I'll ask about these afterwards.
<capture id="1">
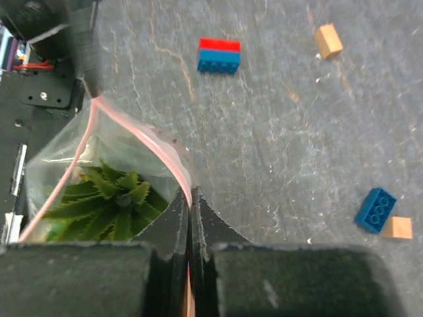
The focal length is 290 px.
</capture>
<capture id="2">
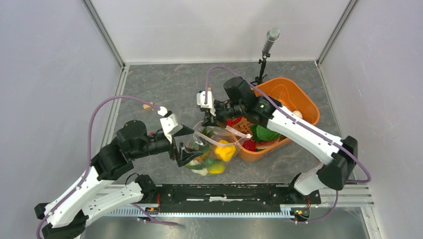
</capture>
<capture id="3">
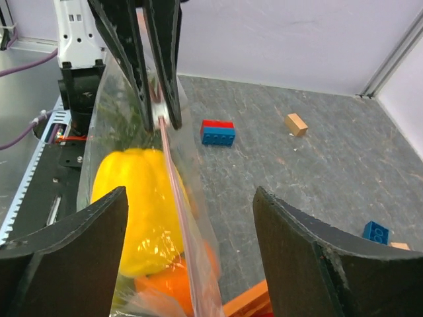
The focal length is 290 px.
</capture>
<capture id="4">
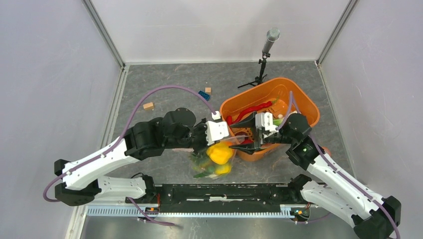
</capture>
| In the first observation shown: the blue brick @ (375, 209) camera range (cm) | 43.7 |
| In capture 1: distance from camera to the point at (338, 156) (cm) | 47.1 |
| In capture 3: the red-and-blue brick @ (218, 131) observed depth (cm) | 56.9 |
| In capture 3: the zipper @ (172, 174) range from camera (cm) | 14.9 |
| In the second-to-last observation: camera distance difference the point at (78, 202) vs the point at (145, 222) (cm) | 21.6 |
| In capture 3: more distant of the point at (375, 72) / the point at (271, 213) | point at (375, 72) |
